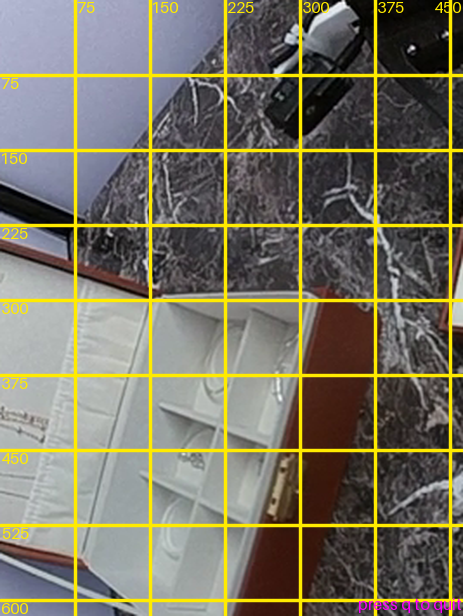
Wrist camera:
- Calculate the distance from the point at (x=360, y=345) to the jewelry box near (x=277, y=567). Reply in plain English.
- 0.141 metres or so.
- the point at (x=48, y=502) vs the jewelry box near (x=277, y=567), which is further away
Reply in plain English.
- The point at (x=48, y=502) sits farther back.
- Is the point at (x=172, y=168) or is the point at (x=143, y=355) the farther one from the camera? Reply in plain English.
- That's the point at (x=172, y=168).
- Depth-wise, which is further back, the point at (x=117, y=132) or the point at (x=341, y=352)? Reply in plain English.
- Looks like the point at (x=117, y=132).
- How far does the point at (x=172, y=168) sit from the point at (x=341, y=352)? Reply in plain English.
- I get 0.401 metres.
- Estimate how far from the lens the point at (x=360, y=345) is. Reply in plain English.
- The camera is 0.355 metres from the point at (x=360, y=345).
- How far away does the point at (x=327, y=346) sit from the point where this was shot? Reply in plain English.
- Close to 0.337 metres.
